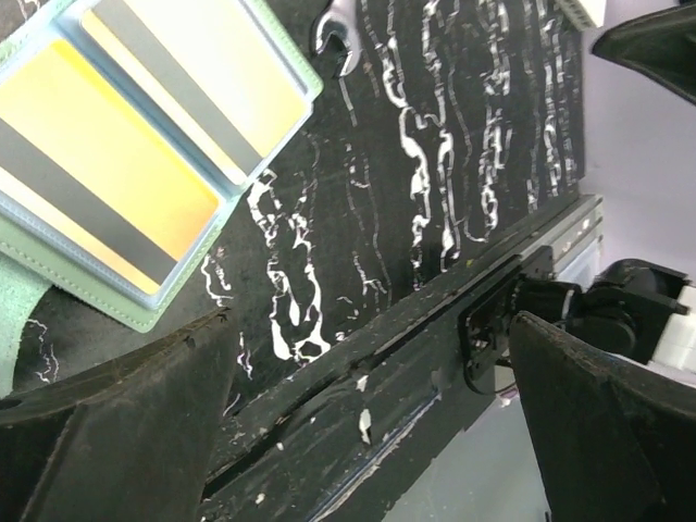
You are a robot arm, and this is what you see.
What's the distance between point [163, 215] and point [541, 385] in centimetres? Answer in JSON.
=> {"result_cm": 16.1}
How far away from the viewer does point [163, 215] sit in centimetres? Answer in JSON.
=> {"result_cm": 20.2}
When you look at this photo, can you tell me which of the two, point [541, 385] or point [396, 128], is positioned farther away from the camera that took it? Answer in JSON.
=> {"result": "point [396, 128]"}
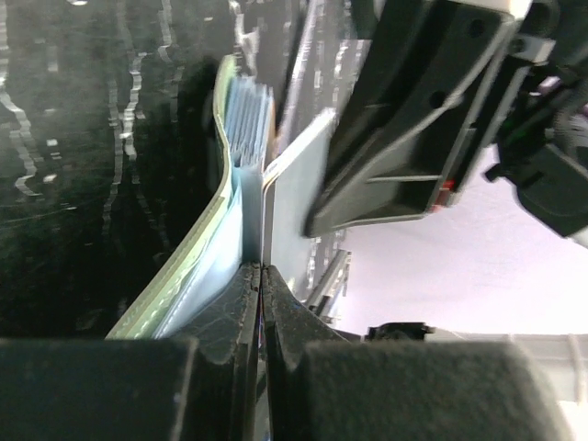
What's the distance between point [540, 310] and point [347, 269] in centimetres? Answer in JSON.
=> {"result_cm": 33.1}
How far away from the viewer does point [535, 128] sit in centimetres? Answer in JSON.
=> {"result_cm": 23.9}
When you look at this photo, can you tell me which of the two, point [503, 194] or point [347, 269], is positioned farther away from the camera that took it? Answer in JSON.
=> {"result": "point [347, 269]"}
